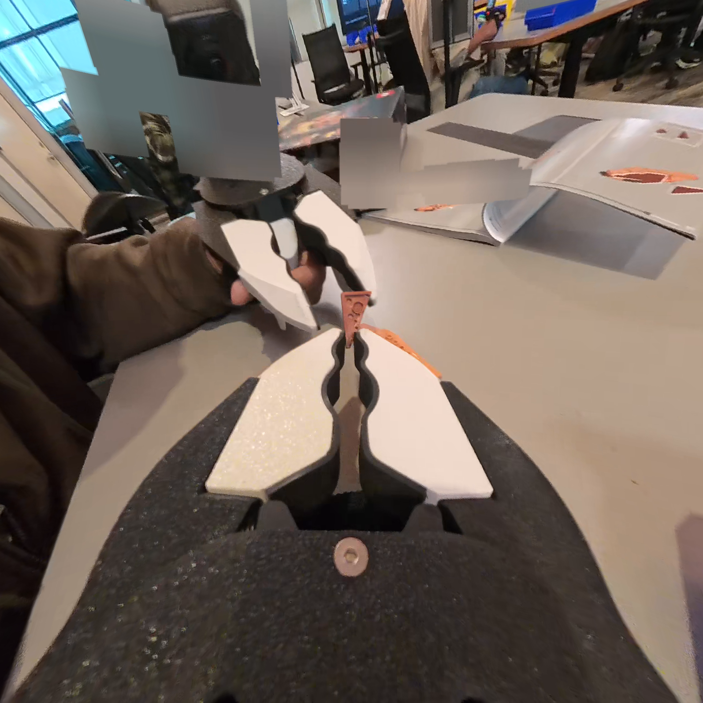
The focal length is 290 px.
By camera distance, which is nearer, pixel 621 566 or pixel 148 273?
pixel 621 566

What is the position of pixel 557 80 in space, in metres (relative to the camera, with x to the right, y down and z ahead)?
(2.311, -3.041, 3.304)

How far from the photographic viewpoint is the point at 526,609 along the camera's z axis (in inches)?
1.76

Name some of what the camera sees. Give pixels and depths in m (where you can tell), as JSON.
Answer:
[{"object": "brown wedge plate", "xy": [355, 310], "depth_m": 0.147}, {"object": "orange assembly", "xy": [403, 347]}, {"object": "open instruction booklet", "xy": [570, 182], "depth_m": 0.221}]

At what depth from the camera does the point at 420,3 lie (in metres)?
1.490

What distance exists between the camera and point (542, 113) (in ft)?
1.600

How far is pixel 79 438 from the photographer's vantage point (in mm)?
261

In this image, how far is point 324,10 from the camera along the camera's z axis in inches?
162.32

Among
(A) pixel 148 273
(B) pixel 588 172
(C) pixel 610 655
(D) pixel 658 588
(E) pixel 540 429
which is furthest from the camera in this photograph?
(A) pixel 148 273

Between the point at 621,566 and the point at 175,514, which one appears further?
the point at 621,566

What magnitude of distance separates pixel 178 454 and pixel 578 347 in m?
0.232

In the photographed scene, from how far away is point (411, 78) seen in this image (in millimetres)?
1829

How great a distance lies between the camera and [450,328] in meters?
0.236

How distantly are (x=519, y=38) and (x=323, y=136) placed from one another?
2.064 metres

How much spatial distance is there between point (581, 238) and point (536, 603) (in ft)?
1.041

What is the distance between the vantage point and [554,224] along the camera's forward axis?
288 millimetres

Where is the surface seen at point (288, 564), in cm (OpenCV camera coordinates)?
(-1.0, 3.5, 4.9)

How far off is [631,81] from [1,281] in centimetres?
454.6
